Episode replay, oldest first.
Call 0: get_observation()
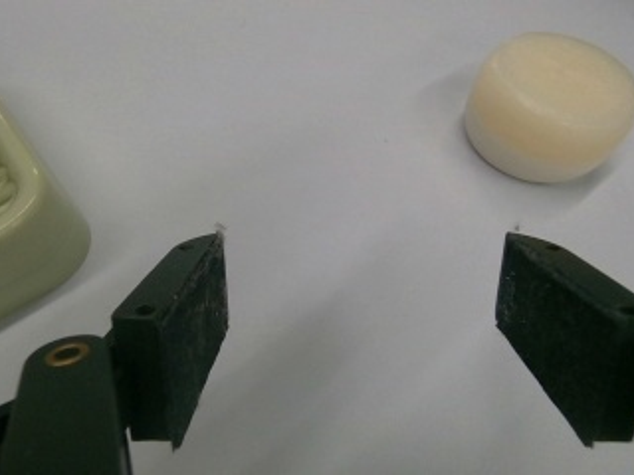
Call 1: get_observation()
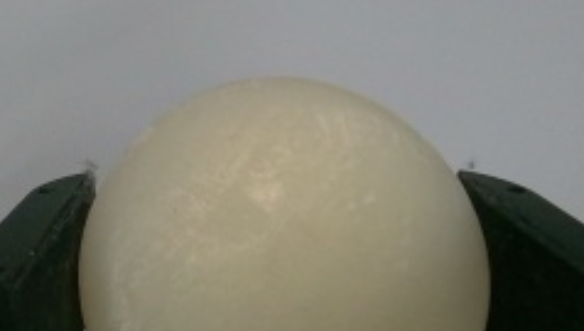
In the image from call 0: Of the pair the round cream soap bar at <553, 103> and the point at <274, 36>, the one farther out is the point at <274, 36>.
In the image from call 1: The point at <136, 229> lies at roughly 0.07 metres from the camera.
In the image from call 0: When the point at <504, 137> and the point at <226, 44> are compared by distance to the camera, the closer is the point at <504, 137>.
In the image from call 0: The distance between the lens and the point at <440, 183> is 0.19 metres.
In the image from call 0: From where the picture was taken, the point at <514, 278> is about 0.09 metres away.
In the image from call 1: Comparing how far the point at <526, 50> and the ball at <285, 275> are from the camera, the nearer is the ball at <285, 275>.
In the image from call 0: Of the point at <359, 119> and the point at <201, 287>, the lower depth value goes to the point at <201, 287>.
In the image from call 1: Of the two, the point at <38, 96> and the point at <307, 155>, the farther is the point at <38, 96>.
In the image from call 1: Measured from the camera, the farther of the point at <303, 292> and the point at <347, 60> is the point at <347, 60>.
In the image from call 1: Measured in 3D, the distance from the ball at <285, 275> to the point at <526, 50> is 0.18 metres.
